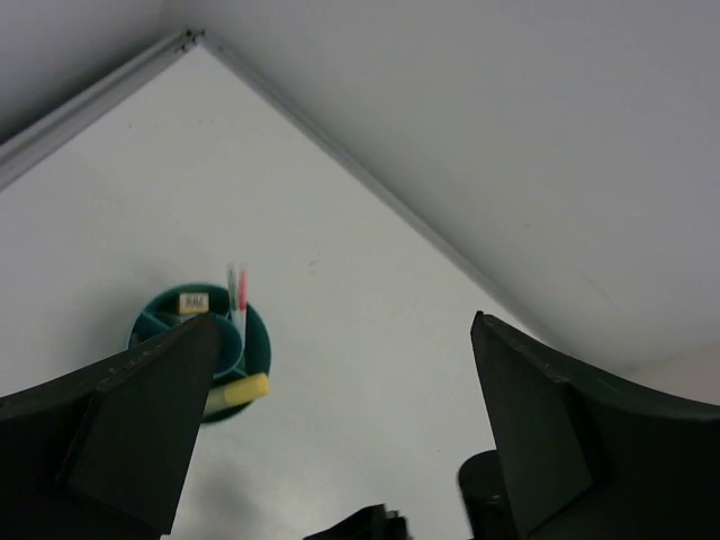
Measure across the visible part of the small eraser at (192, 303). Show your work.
Actual span ~ 3.0 cm
Opposite edges: (179, 303), (208, 303)
Span in the image = 208 - 179 = 29 px
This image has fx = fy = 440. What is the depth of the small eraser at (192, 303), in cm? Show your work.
Distance = focal length * actual span / span in the image = 440 * 3.0 / 29 = 45.5 cm
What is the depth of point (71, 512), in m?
0.076
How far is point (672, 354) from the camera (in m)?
1.008
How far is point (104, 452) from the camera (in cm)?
8.5
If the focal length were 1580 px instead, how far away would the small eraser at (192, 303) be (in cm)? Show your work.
Distance = focal length * actual span / span in the image = 1580 * 3.0 / 29 = 163.4 cm
